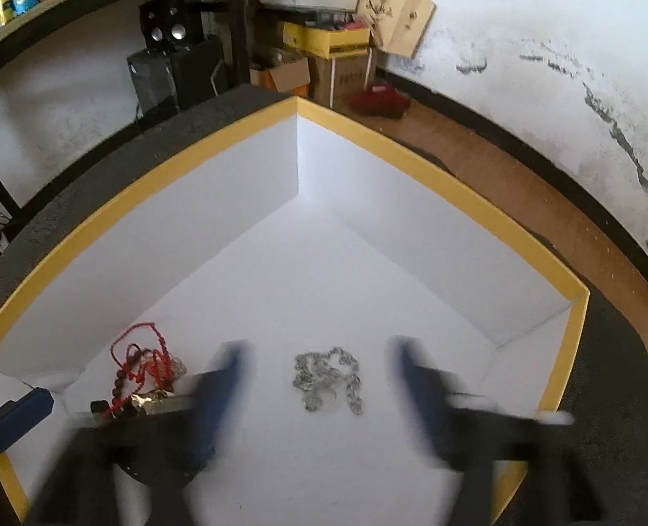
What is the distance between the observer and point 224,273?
23.8 centimetres

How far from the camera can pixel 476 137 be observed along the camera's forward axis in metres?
1.231

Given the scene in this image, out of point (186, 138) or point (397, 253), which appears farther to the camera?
point (186, 138)

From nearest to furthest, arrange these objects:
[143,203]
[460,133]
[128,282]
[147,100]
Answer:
[143,203], [128,282], [147,100], [460,133]

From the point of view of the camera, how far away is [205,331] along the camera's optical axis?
0.691 feet

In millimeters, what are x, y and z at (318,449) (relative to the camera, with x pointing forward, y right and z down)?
(171, -3, 124)

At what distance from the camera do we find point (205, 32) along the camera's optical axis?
2.472ft

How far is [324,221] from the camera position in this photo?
0.889 feet

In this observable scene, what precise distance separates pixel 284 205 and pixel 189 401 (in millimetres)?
225

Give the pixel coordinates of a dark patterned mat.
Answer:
(623,420)

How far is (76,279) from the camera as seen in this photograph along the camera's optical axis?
0.464 feet

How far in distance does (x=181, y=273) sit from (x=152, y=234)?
0.176ft

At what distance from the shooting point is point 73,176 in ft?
2.906

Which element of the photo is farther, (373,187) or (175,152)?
(175,152)

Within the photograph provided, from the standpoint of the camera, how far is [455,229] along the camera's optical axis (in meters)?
0.177

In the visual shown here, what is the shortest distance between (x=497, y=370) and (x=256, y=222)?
236mm

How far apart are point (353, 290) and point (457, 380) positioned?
109mm

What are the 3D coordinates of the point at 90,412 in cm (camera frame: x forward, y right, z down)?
(15.8, -18.3, 11.6)

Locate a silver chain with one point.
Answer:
(328, 381)
